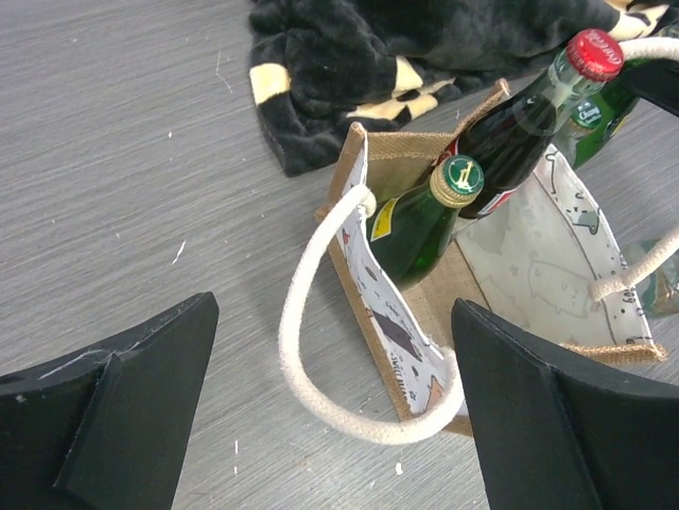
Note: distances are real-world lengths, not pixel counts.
What distance is there between point (x=192, y=92) and point (x=411, y=156)?
Answer:
0.258 meters
I want the depth gap: how far behind point (x=38, y=441) is point (x=99, y=334)?
Answer:
0.281 meters
0.9 meters — is point (x=192, y=92) closer than that to the camera?
Answer:
yes
What depth does the camera see point (x=100, y=292) at?
Answer:
0.352 meters
What's the depth of point (x=411, y=156) in this frame?
Answer:
0.301 meters
